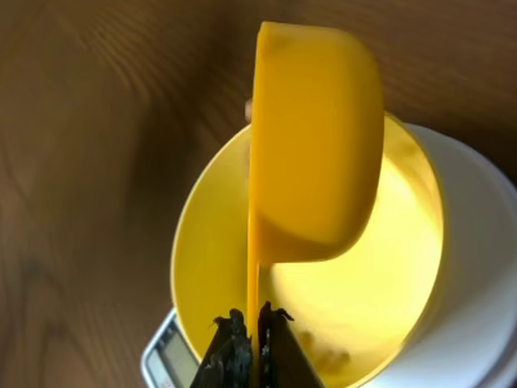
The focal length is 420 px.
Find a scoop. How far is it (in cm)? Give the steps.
Position in the image: (317, 117)
Edges: (249, 176), (376, 181)
Size in the image = sqrt((376 - 249)**2 + (181 - 176)**2) = 127 px
True size ~ 2.9 cm
Depth = focal length * true size / size in the image = 420 * 2.9 / 127 = 9.6 cm
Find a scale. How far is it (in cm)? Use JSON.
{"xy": [455, 370], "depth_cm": 15.1}
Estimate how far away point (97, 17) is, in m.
0.579
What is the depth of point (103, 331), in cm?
33.4
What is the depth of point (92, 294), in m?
0.360
